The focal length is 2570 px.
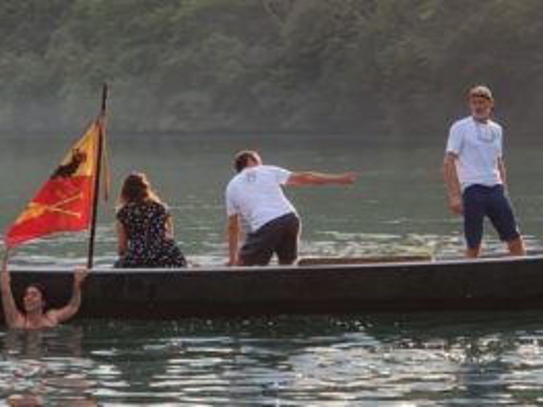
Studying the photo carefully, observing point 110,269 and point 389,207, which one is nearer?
point 110,269

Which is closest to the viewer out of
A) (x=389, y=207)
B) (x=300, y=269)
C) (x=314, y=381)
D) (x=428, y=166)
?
(x=314, y=381)

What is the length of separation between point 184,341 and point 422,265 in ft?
7.14

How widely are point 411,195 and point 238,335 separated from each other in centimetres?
2713

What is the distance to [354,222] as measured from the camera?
37643mm

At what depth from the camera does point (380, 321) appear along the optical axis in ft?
68.4

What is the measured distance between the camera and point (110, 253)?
30.1m

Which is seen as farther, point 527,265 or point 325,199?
point 325,199

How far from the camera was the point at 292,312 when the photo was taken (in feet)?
67.6

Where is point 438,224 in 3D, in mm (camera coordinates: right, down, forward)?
(2395, 297, 37162)

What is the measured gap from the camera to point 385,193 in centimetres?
4767

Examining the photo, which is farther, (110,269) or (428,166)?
(428,166)

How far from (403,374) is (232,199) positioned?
431 cm

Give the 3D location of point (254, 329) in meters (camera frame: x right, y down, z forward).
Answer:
(-0.13, 0.99, 20.34)

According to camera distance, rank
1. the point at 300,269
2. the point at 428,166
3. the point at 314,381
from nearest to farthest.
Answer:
the point at 314,381, the point at 300,269, the point at 428,166

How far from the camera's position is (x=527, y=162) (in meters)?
66.3

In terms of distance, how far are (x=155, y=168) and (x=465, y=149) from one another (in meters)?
45.4

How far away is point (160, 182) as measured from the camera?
55779mm

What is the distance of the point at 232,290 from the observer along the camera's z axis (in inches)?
796

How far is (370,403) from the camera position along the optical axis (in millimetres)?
16144

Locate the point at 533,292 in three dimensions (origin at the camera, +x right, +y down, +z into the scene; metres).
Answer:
(2.12, 0.72, 21.01)

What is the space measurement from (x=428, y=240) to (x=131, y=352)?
1476cm

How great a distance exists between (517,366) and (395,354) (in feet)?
3.42
